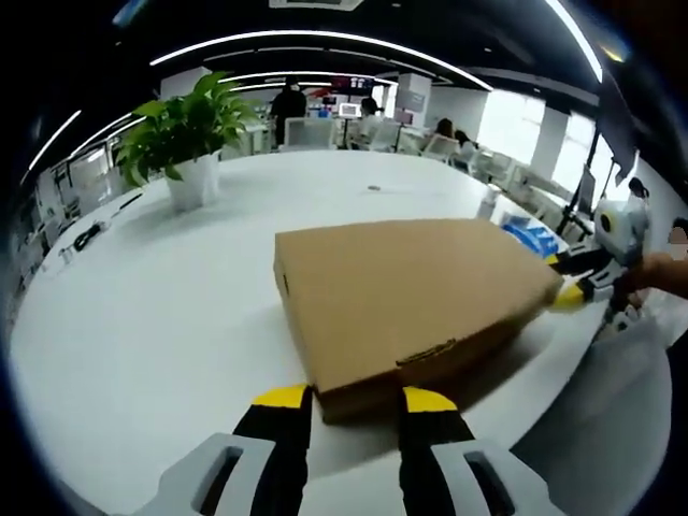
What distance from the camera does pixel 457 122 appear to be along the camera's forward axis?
4122mm

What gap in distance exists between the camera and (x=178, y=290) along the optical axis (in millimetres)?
246

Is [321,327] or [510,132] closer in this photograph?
[321,327]

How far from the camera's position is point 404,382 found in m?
0.114

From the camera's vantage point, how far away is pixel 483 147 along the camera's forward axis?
3737 millimetres

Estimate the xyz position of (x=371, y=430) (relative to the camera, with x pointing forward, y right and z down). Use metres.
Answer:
(0.164, 0.013, 0.125)

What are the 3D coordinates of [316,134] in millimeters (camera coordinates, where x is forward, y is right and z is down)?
(1749, -357, -1342)

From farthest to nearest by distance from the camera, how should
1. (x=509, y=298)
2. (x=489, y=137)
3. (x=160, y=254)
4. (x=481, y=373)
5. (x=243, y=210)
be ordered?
1. (x=489, y=137)
2. (x=243, y=210)
3. (x=160, y=254)
4. (x=481, y=373)
5. (x=509, y=298)

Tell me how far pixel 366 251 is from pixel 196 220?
0.417 metres

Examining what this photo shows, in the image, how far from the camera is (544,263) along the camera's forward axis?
0.212m

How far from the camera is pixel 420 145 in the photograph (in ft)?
8.474

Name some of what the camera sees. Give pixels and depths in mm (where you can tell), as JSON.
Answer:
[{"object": "potted plant", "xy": [190, 140], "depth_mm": 315}, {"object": "white table", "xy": [151, 323]}, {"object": "blue packet", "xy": [531, 234], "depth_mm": 418}, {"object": "brown cardboard shoe box", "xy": [414, 296], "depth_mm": 136}]

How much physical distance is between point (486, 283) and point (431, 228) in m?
0.076

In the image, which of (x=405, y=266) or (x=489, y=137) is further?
(x=489, y=137)

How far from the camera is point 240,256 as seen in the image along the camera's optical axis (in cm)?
31.2

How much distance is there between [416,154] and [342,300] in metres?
3.179

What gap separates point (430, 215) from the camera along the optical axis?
489mm

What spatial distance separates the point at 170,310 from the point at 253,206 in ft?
0.948
